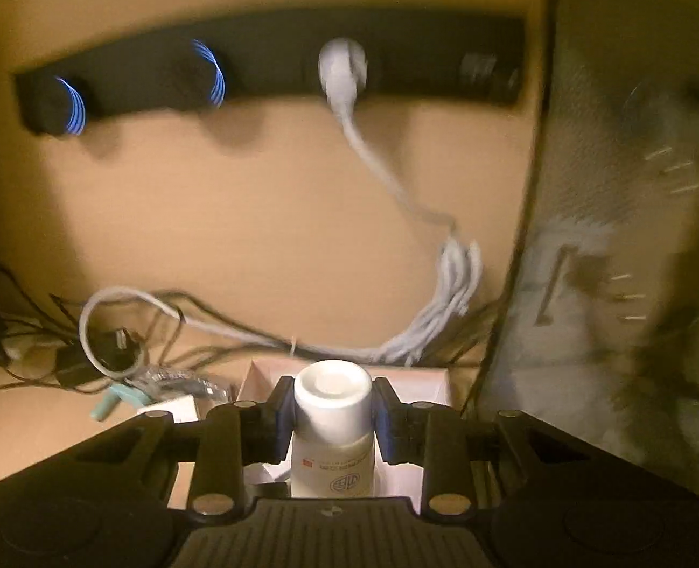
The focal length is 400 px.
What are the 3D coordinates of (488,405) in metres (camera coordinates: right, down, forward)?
(0.132, 0.114, 0.356)

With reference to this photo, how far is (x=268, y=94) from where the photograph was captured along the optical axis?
0.31m

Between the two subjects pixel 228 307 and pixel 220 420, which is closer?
pixel 220 420

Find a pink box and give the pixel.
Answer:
(427, 385)

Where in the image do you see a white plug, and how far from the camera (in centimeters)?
(343, 62), 24.4 centimeters

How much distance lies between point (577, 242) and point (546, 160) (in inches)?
3.24

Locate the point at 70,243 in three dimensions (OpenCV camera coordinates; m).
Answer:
(-0.342, -0.052, 0.412)

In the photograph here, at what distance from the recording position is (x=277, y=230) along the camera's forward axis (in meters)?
0.39

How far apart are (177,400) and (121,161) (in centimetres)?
25.9

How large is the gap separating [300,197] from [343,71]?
14.7 cm

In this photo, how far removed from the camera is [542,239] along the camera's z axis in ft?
0.94

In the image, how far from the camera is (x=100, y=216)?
0.39 meters

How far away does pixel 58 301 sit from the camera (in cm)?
46.9

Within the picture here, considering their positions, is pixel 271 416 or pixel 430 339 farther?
pixel 430 339

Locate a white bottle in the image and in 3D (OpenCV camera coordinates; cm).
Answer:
[334,428], at (-0.4, 4.2, 11.4)

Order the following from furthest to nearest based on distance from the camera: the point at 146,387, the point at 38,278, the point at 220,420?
the point at 38,278 → the point at 146,387 → the point at 220,420

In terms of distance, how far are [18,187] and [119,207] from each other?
167 millimetres

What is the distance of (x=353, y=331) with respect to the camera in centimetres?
45.7

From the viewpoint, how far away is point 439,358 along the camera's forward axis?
1.395 feet

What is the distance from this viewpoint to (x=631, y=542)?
39 millimetres

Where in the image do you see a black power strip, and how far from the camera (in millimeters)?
(273, 68), 289 millimeters
